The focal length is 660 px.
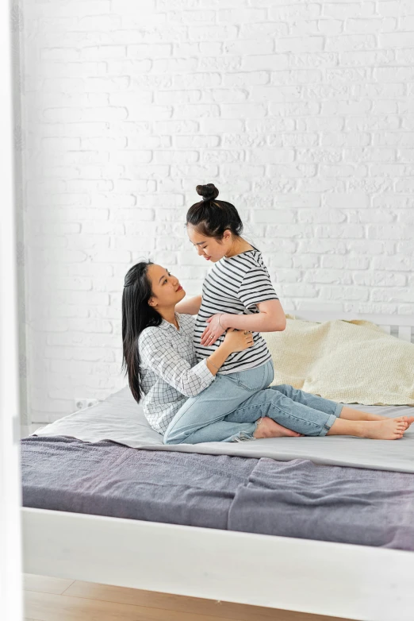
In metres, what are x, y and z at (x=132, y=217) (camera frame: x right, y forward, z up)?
(-0.36, 3.19, 0.45)

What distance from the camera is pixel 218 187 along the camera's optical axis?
3.09 metres

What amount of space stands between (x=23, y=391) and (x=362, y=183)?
2103mm

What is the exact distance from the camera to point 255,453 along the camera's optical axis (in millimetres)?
1728

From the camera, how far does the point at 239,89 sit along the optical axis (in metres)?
3.01

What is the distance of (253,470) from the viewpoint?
5.25 feet

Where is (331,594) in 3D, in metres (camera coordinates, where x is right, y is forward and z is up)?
(0.25, 1.31, -0.56)

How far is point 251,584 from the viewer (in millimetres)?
1356

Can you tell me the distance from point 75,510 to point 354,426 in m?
0.89

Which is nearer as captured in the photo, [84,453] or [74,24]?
[84,453]

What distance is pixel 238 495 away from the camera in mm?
1447

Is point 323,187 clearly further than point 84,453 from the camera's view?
Yes

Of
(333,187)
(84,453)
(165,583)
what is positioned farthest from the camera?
(333,187)

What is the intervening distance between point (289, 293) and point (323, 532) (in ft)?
5.86

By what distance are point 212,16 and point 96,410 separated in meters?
1.88

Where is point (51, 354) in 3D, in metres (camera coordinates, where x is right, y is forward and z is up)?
(-0.78, 3.31, -0.22)

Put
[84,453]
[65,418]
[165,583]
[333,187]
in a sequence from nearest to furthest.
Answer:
1. [165,583]
2. [84,453]
3. [65,418]
4. [333,187]

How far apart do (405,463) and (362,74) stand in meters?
1.87

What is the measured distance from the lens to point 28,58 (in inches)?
127

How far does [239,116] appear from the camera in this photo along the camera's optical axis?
303 cm

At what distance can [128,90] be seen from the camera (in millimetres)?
3135

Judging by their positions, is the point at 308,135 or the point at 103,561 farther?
the point at 308,135

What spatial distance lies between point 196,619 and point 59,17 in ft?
9.00
